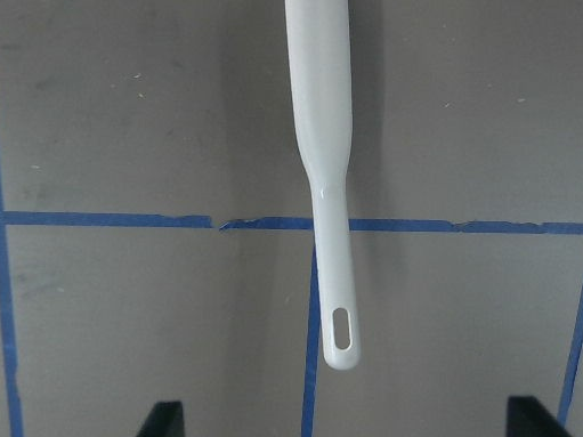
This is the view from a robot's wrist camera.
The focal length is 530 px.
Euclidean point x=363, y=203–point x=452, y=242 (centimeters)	8.3
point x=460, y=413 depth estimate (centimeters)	47.1
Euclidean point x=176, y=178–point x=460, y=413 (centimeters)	32.2
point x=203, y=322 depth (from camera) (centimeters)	42.6
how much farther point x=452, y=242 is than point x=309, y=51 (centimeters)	9.9
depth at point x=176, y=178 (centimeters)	39.6
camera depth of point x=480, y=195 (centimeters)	42.1
